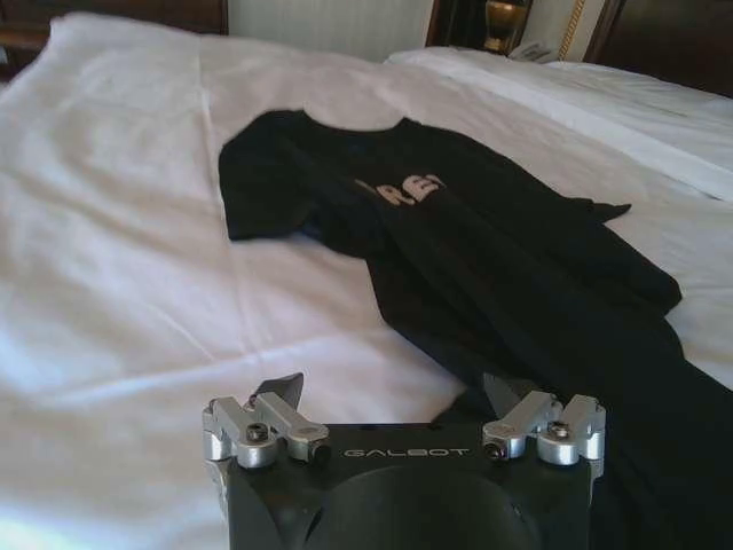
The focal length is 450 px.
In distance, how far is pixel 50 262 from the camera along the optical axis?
334 millimetres

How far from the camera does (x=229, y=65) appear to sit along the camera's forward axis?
97.9 centimetres

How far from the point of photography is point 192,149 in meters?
0.542

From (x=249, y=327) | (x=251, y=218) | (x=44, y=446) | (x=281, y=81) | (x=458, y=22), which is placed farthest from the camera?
(x=458, y=22)

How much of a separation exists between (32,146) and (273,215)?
1.041 feet

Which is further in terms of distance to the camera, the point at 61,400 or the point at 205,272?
the point at 205,272

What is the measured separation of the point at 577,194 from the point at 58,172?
67.0 centimetres

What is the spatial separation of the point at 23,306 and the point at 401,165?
1.541 ft

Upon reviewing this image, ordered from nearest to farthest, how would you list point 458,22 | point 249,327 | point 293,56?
point 249,327 → point 293,56 → point 458,22

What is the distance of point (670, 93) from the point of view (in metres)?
1.454

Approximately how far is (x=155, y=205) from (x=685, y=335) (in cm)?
48.8

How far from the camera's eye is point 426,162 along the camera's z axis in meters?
0.659

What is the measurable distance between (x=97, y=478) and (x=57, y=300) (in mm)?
146

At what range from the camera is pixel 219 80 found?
848mm

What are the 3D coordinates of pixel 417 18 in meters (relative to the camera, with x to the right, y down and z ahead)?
(0.378, -1.964, 3.372)

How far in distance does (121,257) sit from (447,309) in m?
0.255

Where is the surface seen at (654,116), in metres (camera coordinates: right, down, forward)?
(0.597, -0.341, 0.930)

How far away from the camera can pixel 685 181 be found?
794 mm

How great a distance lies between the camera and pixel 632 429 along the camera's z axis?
0.269m

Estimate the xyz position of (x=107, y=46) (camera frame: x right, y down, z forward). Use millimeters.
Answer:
(-581, -523, 1002)

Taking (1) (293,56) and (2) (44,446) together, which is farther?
(1) (293,56)

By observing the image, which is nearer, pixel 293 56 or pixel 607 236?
pixel 607 236

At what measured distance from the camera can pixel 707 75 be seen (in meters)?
1.621
